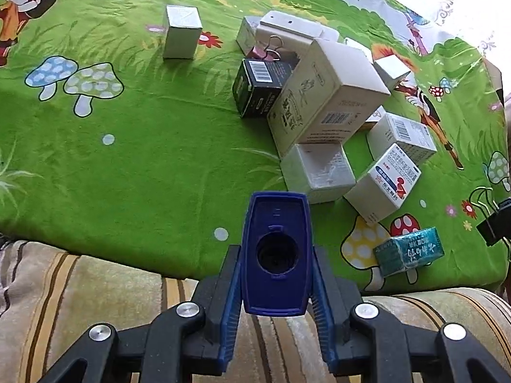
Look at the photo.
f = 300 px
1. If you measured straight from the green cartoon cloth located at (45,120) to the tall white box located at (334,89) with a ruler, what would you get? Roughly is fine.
22 cm
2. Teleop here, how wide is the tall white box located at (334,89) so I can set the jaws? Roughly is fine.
7 cm
